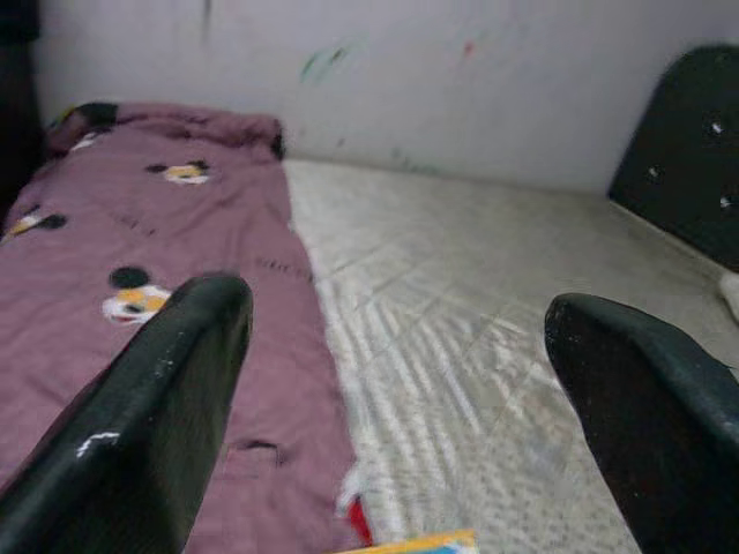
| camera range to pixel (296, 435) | 0.483m |
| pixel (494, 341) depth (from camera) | 0.763m |
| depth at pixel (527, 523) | 0.489m |
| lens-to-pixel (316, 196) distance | 1.130m |
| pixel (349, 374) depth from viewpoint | 0.629m |
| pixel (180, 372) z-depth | 0.067m |
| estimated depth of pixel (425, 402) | 0.612m |
